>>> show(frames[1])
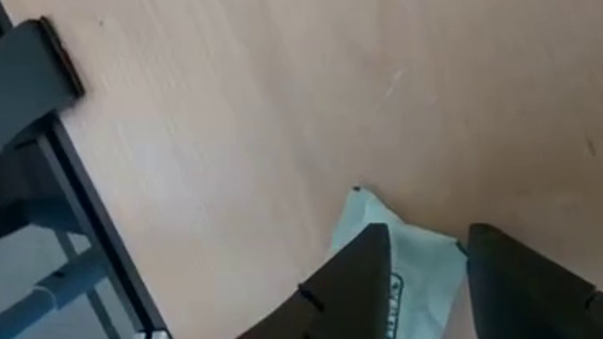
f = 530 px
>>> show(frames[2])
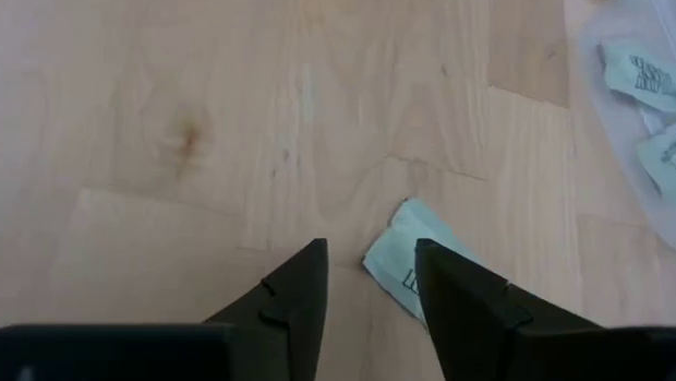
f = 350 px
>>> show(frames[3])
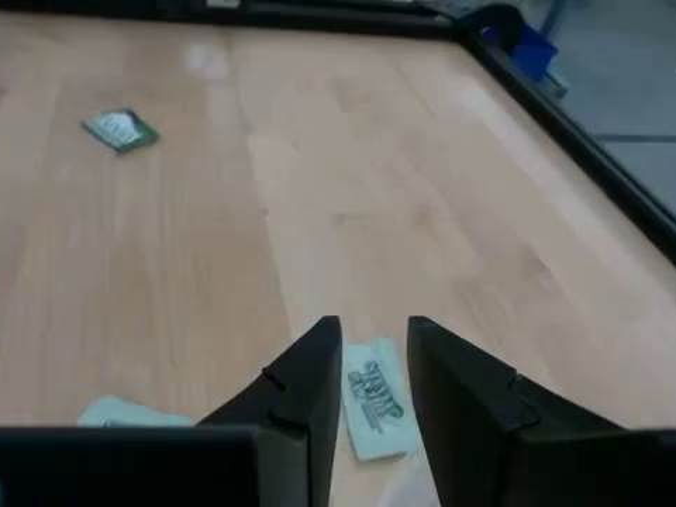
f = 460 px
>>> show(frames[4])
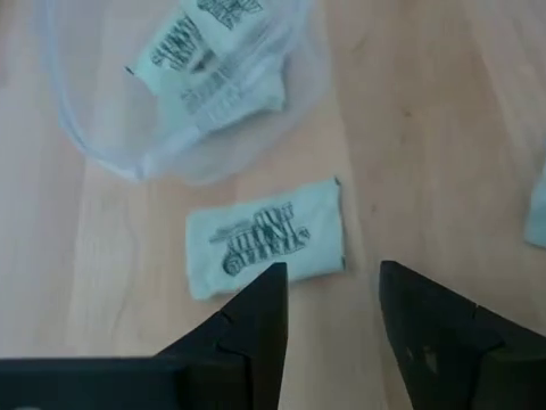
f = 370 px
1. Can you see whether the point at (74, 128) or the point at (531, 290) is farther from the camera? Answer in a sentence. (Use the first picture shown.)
In terms of distance to the camera, between the point at (74, 128) and the point at (531, 290) the larger belongs to the point at (74, 128).
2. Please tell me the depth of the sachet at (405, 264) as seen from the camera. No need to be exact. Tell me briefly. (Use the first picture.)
The scene depth at the sachet at (405, 264) is 0.11 m.
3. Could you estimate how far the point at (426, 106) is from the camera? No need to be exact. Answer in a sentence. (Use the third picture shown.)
From where the picture was taken, the point at (426, 106) is about 0.46 m away.
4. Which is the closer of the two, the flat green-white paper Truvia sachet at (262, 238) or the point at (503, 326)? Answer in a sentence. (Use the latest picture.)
Between the flat green-white paper Truvia sachet at (262, 238) and the point at (503, 326), the lens is nearest to the point at (503, 326).
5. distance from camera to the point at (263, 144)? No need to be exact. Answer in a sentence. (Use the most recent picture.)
Measured from the camera, the point at (263, 144) is 0.14 m away.
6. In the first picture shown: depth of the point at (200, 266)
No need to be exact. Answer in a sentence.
Measured from the camera, the point at (200, 266) is 0.16 m away.
